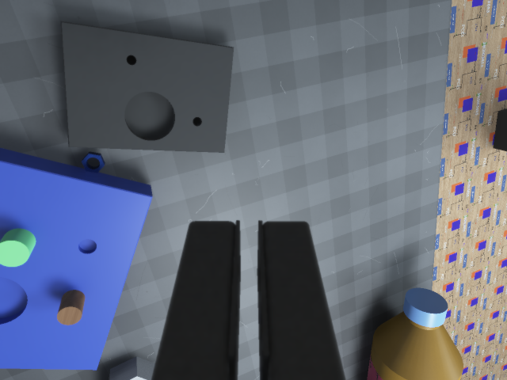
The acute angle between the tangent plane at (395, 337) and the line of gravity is 5°.
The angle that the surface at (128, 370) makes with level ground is 90°.
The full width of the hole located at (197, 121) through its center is 0.2 in.
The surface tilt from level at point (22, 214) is 0°.
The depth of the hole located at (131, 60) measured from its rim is 0.3 in.
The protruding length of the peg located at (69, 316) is 0.6 in.
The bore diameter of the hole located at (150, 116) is 1.0 in.
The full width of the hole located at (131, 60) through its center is 0.2 in.
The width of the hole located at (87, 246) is 0.3 in.
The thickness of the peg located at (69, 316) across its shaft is 0.4 in.
